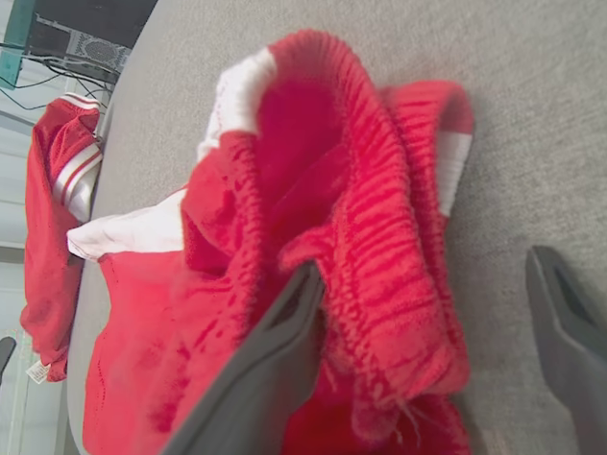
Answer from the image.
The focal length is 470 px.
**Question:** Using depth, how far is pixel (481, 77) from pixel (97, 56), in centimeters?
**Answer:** About 164.4 centimeters, straight-line.

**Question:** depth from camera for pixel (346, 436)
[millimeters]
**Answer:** It's roughly 110 millimeters from the lens.

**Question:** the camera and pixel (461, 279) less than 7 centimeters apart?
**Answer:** no

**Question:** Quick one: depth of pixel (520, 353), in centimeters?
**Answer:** 9.4 centimeters, roughly.

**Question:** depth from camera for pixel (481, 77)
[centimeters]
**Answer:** I'd say 10.7 centimeters.

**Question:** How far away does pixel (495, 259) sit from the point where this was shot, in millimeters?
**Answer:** It's about 100 millimeters away.

